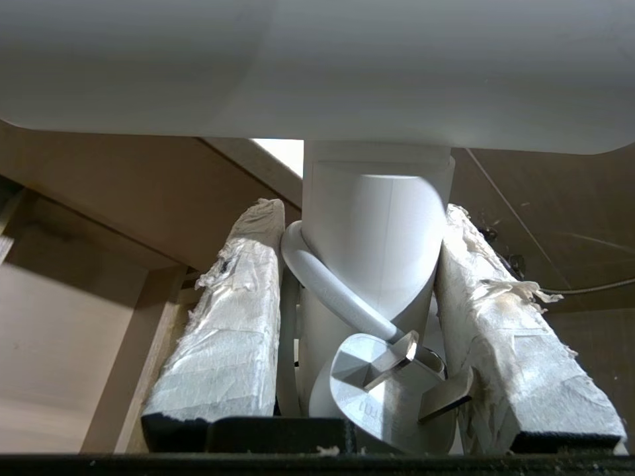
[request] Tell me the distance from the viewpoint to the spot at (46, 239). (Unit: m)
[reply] The camera is 0.739 meters from the spot at (46, 239).
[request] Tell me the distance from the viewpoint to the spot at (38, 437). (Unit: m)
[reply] The camera is 0.676 meters from the spot at (38, 437).
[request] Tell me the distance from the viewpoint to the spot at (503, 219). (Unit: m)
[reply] The camera is 0.872 meters from the spot at (503, 219).
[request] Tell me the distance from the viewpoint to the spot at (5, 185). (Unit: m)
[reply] The camera is 0.726 meters from the spot at (5, 185).
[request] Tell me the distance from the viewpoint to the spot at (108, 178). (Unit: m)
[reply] The camera is 0.479 meters from the spot at (108, 178).
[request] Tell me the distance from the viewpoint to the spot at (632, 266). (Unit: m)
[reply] The camera is 0.946 meters from the spot at (632, 266).
